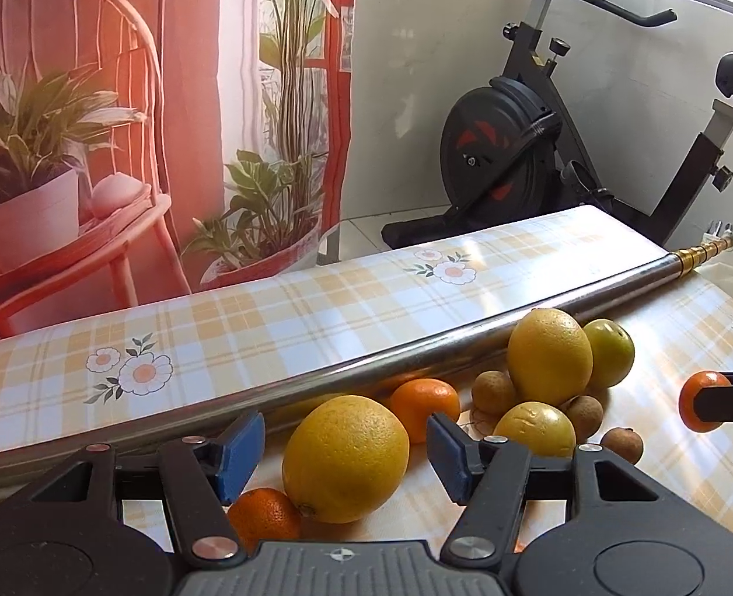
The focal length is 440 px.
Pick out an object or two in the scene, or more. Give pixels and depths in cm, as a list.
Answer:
- smaller yellow fruit (536,429): 19.3 cm
- small orange (264,517): 16.1 cm
- big yellow citrus (346,459): 17.0 cm
- long metal pole (410,354): 25.2 cm
- checked tablecloth (235,342): 29.0 cm
- large yellow fruit (550,356): 23.6 cm

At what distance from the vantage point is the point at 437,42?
123.7cm

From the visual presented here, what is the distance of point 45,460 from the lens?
166 millimetres

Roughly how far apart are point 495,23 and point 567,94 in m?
0.376

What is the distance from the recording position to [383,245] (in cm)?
136.2

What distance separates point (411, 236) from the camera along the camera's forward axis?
4.513ft

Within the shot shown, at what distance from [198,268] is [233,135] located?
225mm

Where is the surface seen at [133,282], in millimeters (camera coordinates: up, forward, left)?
(24, 542, 322)

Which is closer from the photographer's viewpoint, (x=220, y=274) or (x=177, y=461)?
(x=177, y=461)

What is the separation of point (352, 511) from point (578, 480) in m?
0.118

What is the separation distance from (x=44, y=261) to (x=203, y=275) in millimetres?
309

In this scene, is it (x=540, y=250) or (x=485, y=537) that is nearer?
(x=485, y=537)

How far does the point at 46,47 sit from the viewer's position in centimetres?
30.6

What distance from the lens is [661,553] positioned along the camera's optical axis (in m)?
0.049

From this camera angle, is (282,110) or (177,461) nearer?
(177,461)

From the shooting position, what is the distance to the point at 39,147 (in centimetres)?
35.1

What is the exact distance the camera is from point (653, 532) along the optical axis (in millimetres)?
55

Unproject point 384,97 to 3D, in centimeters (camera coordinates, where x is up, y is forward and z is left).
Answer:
(63.8, 128.6, -6.3)
